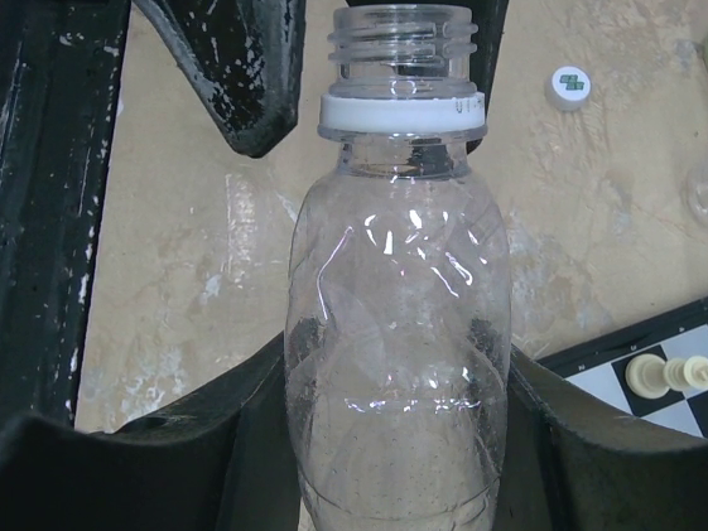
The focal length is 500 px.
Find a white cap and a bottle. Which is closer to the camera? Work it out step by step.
White cap: at (569, 82), depth: about 35.5 cm
Bottle: at (398, 333), depth: about 8.5 cm
Comparison: 8.5 < 35.5
Answer: bottle
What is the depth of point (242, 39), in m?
0.076
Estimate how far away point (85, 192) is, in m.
0.314
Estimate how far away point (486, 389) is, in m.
0.090
